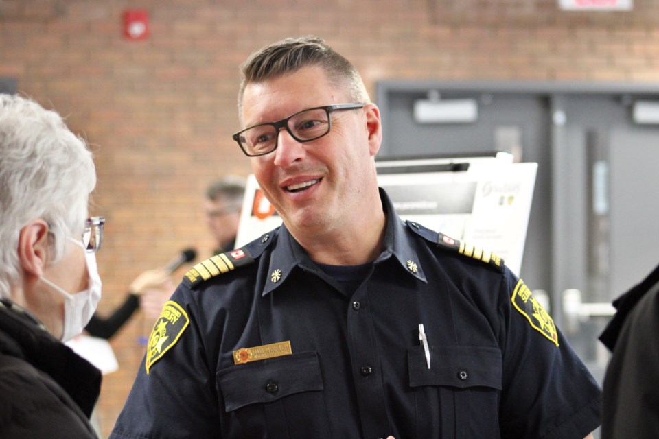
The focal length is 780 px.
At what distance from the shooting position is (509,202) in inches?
85.2

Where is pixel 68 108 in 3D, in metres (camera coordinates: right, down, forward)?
(-1.71, -0.73, 5.13)

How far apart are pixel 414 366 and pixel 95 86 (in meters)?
4.04

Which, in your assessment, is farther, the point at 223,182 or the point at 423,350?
the point at 223,182

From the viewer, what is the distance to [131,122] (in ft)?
17.0

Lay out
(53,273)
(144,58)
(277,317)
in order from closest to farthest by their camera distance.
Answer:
(53,273)
(277,317)
(144,58)

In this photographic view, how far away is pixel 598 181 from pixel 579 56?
89 cm

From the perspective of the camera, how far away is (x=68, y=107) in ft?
16.9

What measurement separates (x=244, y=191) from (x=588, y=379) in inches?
112

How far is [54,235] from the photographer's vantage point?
1420 mm

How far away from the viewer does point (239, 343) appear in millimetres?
1701

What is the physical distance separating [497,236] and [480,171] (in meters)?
0.19

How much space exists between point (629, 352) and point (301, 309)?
0.82 m

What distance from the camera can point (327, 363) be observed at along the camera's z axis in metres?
1.69

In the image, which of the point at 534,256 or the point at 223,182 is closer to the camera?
the point at 223,182

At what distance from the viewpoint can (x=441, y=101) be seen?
5.48 metres

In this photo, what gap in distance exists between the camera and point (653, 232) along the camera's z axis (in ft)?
18.1

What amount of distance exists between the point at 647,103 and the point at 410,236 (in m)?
4.31

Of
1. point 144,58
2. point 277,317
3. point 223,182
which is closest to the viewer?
point 277,317

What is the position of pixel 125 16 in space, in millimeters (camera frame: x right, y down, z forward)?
(-1351, -1346, 5164)

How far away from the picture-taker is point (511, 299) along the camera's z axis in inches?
71.1

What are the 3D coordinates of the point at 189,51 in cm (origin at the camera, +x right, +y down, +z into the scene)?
(-93, -112, 521)
